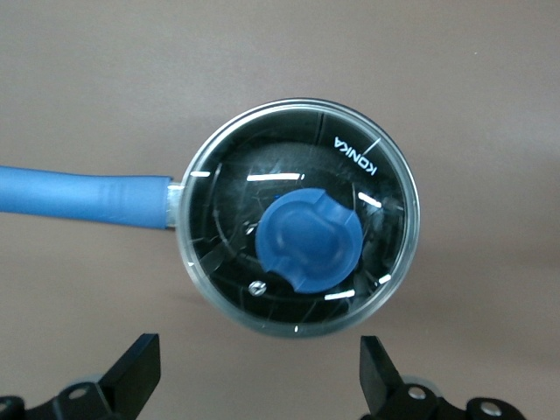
(1) From this vantage point, how far off is the spot at (261,115)? No need to be exact.
Solution: 225 mm
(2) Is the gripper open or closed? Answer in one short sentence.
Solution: The gripper is open, with its two black fingers spread apart.
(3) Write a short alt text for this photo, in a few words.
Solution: Lidded pan with a blue handle, seen from above
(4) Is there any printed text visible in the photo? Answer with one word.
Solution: Yes
(5) Find the depth of the spot at (212,146). No need to be exact.
Solution: 228 mm
(6) Can you tell how much farther the camera is from the spot at (105,348) than from the lid at pixel (303,241)? No need to be exact.
Solution: 149 mm
